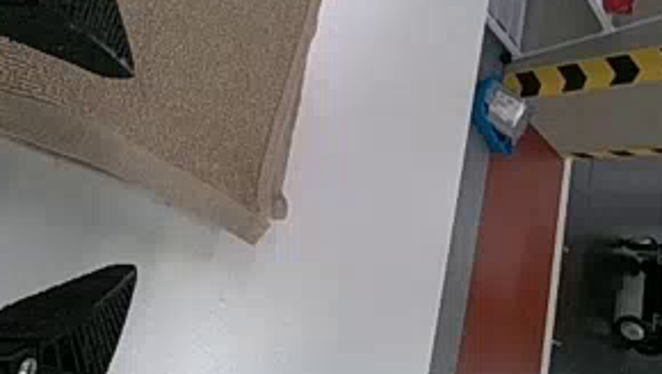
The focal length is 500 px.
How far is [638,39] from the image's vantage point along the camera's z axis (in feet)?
6.367

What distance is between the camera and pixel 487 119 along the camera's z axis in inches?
81.83

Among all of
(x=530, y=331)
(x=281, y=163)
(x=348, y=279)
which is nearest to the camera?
(x=281, y=163)

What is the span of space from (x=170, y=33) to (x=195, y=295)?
14.0 cm

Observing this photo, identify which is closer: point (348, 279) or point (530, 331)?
point (348, 279)

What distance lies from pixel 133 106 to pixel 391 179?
21.7 centimetres

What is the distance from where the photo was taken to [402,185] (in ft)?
1.323

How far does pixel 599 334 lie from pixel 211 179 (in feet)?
12.107

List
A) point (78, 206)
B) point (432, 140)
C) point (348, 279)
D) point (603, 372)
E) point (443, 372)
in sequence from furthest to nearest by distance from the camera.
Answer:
1. point (603, 372)
2. point (443, 372)
3. point (432, 140)
4. point (348, 279)
5. point (78, 206)

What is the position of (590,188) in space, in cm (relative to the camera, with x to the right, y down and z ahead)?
(167.8, 0.5, 325.1)

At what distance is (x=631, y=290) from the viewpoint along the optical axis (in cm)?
390.3

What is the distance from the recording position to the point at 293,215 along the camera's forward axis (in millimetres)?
322

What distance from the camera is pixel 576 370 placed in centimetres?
300.5

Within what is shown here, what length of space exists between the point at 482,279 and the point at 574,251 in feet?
3.780

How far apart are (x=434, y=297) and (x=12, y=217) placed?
32.6 cm

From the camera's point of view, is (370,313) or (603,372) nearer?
(370,313)

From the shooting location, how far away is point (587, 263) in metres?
3.196

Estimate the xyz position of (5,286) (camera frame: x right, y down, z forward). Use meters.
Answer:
(-0.137, 0.042, 0.205)

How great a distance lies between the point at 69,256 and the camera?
223 millimetres

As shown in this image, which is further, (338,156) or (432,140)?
(432,140)

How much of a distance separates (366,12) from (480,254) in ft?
6.423

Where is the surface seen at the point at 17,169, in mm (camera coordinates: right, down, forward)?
(-135, -7, 207)

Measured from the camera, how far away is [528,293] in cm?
252.6
